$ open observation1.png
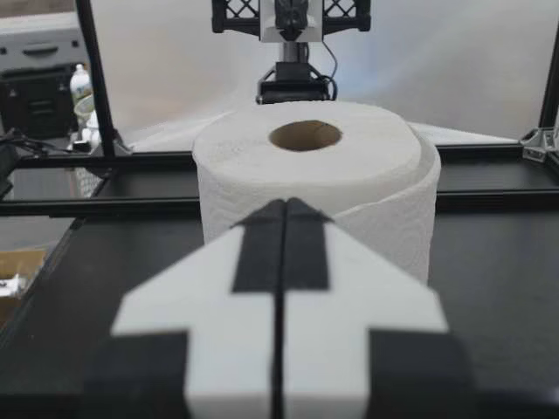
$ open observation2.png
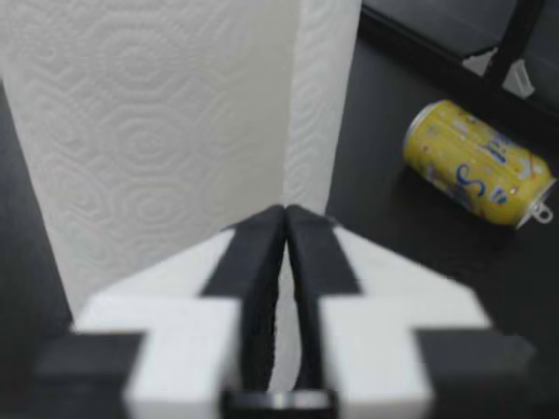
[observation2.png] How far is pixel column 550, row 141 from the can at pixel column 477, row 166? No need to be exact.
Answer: 158 mm
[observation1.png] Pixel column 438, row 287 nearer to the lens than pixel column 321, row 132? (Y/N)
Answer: N
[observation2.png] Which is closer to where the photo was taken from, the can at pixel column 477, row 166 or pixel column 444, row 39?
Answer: the can at pixel column 477, row 166
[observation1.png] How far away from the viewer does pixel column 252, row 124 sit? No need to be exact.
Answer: 338 mm
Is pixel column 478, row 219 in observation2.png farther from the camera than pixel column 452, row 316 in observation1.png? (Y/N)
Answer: N
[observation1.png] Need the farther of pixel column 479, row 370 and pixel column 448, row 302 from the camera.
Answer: pixel column 448, row 302
